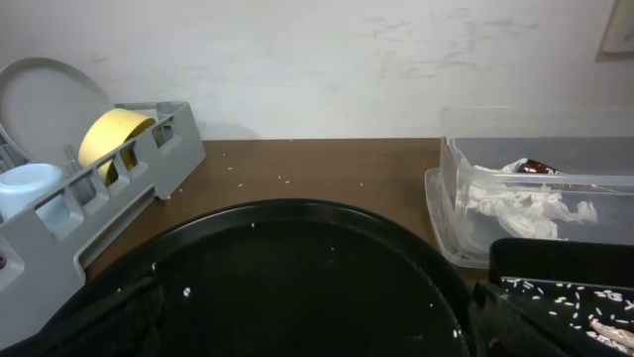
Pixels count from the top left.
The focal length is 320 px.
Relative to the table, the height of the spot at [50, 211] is 0.082 m.
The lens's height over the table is 0.250 m.
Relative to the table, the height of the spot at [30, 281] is 0.047 m.
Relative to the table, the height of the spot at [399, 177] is 0.000 m.
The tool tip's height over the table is 0.173 m.
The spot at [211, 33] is 0.201 m above the table.
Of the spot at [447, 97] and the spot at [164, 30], the spot at [164, 30] is higher.
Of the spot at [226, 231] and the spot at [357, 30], the spot at [226, 231] is lower.
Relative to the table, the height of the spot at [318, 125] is 0.027 m.
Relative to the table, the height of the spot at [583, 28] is 0.175 m.
